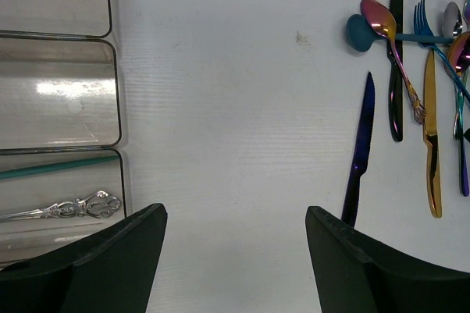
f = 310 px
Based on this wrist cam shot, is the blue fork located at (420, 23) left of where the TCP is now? nope
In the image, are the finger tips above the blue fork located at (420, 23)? nope
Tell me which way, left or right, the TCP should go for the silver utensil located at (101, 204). left
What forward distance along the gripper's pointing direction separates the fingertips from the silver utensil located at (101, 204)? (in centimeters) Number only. 7.4
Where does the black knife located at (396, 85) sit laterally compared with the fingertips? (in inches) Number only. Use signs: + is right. 7.1
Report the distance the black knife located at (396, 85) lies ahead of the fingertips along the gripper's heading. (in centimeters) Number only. 23.0
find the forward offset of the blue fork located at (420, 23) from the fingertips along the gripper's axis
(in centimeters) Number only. 29.4
